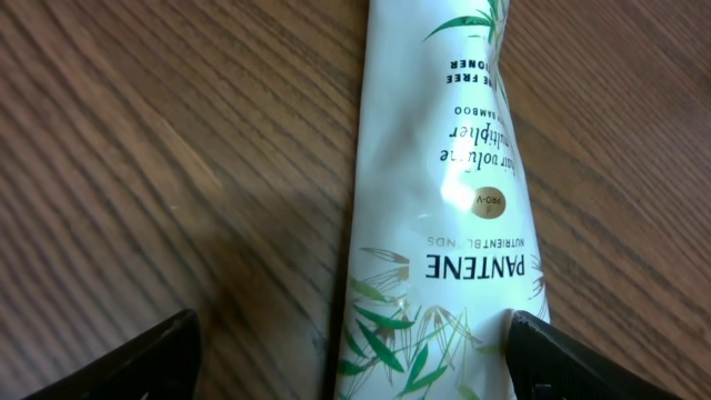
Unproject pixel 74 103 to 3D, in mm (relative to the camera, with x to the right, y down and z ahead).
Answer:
(-86, -29, 111)

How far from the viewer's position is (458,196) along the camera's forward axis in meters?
0.09

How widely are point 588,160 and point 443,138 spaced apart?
94 mm

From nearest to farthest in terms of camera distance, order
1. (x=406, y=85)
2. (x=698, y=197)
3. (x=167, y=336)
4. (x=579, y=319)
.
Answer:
(x=167, y=336)
(x=406, y=85)
(x=579, y=319)
(x=698, y=197)

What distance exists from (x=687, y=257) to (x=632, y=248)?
0.088 ft

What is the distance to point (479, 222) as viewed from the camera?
92 millimetres

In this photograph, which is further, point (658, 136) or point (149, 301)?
point (658, 136)

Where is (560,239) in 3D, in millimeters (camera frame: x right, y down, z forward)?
(79, 16, 136)

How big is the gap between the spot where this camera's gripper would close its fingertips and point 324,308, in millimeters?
19

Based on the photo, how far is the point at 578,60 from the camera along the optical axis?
16.2 cm

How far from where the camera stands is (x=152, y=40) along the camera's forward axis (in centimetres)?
12.2

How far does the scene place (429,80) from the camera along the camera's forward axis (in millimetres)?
95

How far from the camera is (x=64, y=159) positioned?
10.7 cm

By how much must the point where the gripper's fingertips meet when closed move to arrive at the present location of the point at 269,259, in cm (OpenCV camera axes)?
(-2.6, -1.6, 1.7)

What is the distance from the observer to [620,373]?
6.2 cm

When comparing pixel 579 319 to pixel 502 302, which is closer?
pixel 502 302

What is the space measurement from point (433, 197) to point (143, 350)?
7.2 cm

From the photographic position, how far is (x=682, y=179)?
157 mm

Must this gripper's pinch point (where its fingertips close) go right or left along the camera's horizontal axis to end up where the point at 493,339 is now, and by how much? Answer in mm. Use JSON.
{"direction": "right", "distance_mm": 37}

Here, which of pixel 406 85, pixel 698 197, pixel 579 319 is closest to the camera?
pixel 406 85

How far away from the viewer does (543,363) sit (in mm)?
74

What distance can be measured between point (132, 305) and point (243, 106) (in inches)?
2.76

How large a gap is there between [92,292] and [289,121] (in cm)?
7.8

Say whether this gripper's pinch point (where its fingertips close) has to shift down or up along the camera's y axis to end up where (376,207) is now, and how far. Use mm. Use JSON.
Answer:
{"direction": "up", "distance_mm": 32}

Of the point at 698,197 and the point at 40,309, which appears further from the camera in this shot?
the point at 698,197

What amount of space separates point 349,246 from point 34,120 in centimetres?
10.3

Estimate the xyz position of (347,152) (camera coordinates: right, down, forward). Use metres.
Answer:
(-0.002, -0.016, 0.127)
